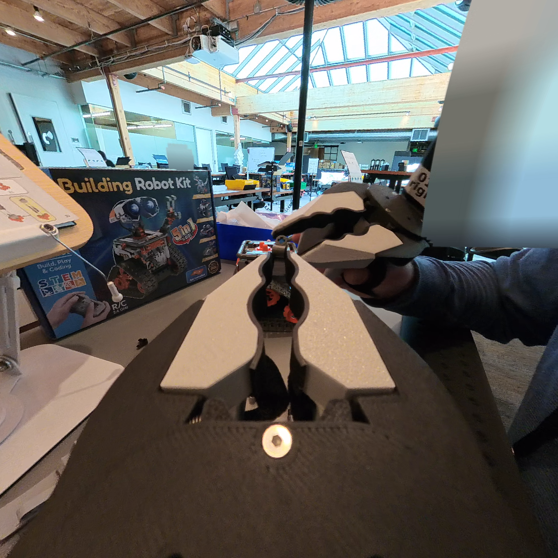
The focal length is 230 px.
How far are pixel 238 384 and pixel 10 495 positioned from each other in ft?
0.863

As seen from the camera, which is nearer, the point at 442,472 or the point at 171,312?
the point at 442,472

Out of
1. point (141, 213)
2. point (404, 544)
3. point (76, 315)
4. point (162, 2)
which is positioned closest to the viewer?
point (404, 544)

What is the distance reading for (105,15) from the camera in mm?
4072

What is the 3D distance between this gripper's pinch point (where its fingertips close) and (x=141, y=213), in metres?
0.344

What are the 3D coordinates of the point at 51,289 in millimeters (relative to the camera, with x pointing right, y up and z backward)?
(-308, -14, -316)

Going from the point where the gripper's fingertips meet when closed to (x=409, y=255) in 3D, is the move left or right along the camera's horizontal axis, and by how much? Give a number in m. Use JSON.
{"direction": "right", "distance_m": 0.105}

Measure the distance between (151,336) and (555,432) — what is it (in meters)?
0.457

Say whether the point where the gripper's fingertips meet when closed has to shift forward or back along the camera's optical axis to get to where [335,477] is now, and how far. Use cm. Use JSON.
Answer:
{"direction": "back", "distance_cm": 10.8}

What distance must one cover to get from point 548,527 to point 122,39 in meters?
7.021

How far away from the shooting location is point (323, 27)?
3.413 meters

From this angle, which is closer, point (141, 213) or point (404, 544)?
point (404, 544)

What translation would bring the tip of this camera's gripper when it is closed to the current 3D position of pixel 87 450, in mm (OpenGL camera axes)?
(-42, -53, 100)

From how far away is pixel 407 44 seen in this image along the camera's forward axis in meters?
4.676

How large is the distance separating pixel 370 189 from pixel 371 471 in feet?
0.743

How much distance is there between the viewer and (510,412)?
1.129m

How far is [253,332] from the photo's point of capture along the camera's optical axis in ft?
0.263

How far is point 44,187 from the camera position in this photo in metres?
0.268

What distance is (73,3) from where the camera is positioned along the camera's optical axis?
12.359 feet

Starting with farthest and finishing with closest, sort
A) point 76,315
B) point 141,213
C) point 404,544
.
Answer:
point 141,213 → point 76,315 → point 404,544

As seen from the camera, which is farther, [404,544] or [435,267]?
[435,267]

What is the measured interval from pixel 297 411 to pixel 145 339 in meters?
0.235

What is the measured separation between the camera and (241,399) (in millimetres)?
75

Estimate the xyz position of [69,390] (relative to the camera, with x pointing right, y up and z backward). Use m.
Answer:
(-0.234, -0.124, -0.262)

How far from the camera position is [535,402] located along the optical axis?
0.229m

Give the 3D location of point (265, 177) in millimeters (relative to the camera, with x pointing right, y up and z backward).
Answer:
(-181, 1391, -3205)

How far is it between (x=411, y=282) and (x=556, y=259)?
0.150m
